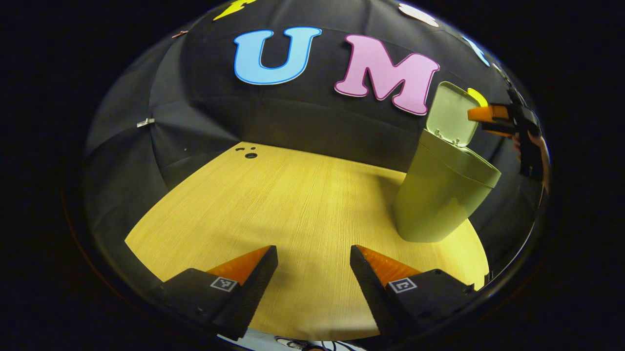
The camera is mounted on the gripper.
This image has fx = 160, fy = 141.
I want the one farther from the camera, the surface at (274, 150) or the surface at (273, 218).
the surface at (274, 150)
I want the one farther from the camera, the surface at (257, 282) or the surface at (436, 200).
the surface at (436, 200)
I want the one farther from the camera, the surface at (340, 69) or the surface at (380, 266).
the surface at (340, 69)
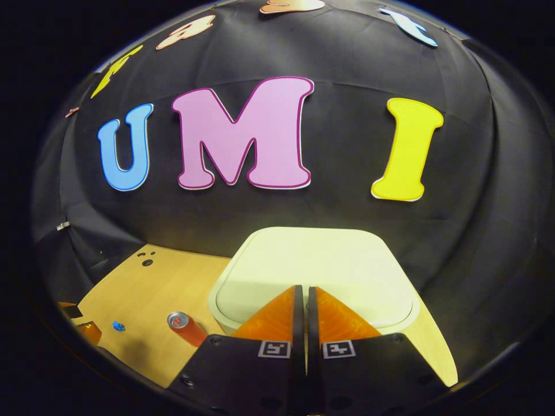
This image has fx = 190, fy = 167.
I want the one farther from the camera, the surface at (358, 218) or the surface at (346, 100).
the surface at (358, 218)
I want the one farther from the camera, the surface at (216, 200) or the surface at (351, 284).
the surface at (216, 200)
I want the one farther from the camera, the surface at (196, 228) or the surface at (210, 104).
the surface at (196, 228)
